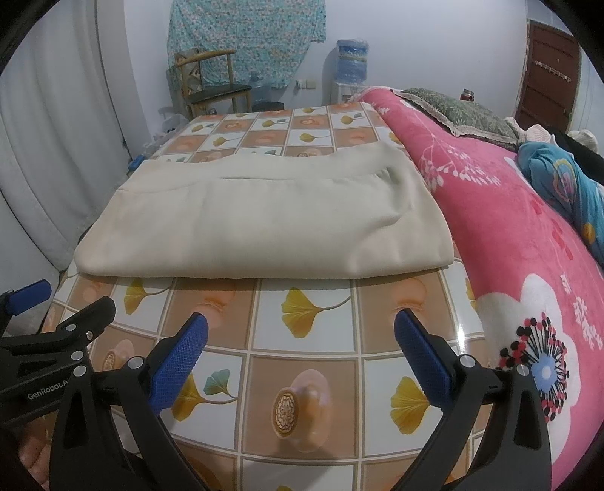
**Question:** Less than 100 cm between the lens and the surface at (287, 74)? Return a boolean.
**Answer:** false

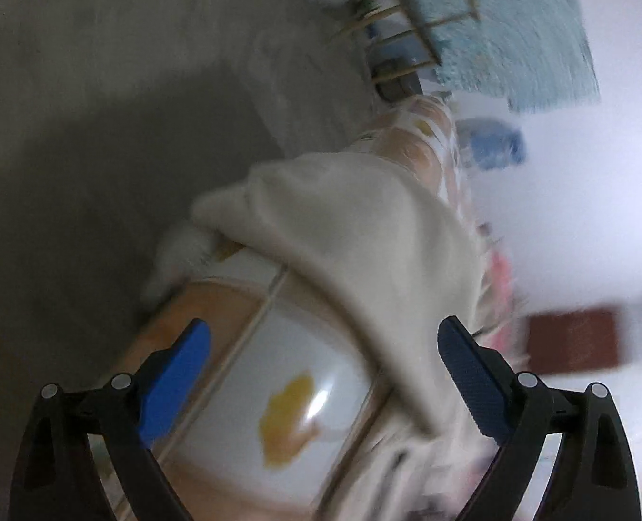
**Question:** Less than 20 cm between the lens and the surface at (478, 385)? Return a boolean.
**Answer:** true

